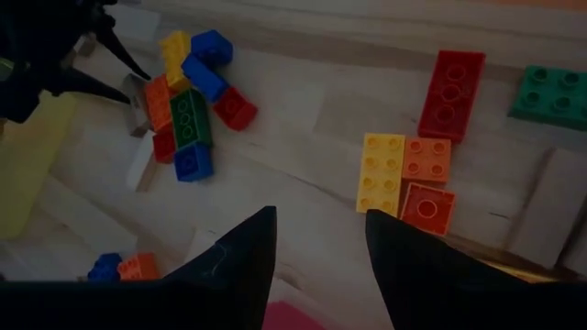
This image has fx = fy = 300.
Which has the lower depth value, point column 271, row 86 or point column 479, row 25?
point column 479, row 25
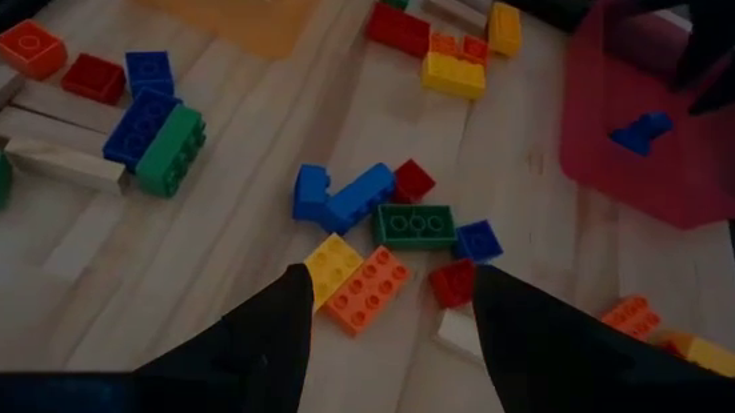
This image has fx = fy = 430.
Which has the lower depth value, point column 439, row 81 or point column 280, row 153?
point column 280, row 153
